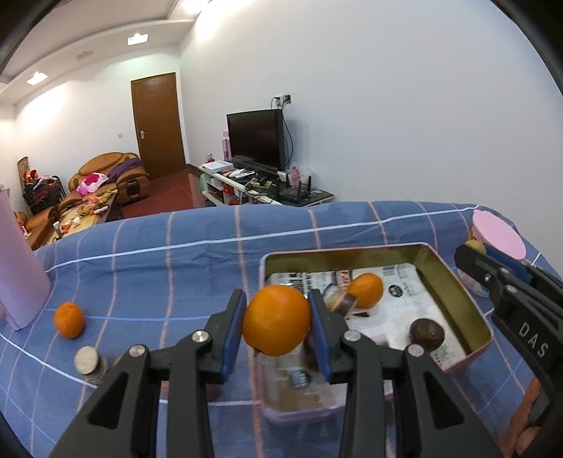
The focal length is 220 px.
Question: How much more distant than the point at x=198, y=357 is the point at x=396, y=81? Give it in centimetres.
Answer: 62.5 cm

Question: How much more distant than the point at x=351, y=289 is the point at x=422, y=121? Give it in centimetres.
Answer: 49.9 cm

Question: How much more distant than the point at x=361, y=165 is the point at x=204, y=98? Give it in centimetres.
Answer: 131.0 cm

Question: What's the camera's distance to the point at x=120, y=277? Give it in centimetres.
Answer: 22.7 cm

